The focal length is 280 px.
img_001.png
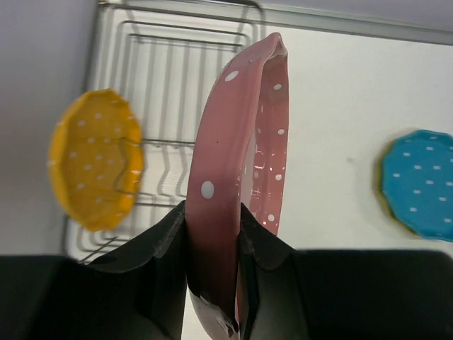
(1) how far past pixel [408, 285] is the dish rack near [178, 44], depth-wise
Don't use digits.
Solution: forty-nine centimetres
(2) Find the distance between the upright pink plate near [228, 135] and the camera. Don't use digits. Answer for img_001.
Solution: ten centimetres
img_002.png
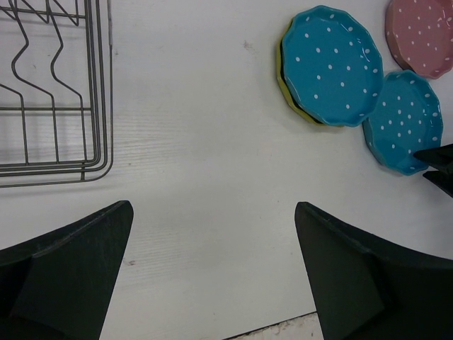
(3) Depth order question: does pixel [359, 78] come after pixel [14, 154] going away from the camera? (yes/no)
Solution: yes
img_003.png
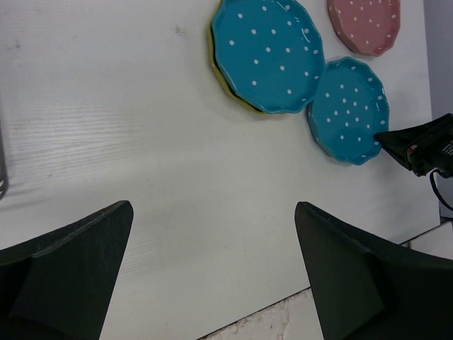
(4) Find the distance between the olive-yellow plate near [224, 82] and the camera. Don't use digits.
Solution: thirty-nine centimetres
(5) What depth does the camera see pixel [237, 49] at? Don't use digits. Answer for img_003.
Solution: thirty-nine centimetres
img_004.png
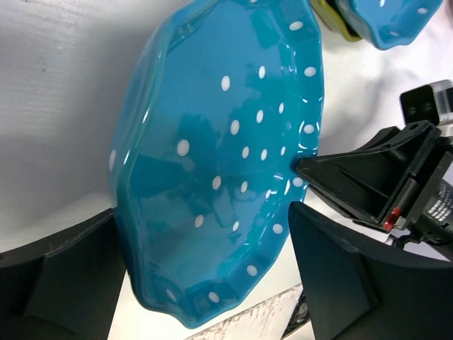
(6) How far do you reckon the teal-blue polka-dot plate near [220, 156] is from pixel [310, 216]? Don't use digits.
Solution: nine centimetres
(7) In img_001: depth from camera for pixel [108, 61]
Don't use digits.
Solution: fifty-one centimetres
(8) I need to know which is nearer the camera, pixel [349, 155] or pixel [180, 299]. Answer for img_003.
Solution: pixel [180, 299]
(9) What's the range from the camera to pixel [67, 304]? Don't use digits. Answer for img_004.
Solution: eight centimetres
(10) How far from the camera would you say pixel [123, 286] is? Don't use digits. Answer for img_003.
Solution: thirty-five centimetres
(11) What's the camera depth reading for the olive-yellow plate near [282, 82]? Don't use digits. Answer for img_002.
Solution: forty-two centimetres
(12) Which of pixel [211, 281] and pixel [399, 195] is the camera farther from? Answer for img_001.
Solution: pixel [399, 195]
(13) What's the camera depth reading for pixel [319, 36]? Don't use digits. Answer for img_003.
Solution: forty-four centimetres
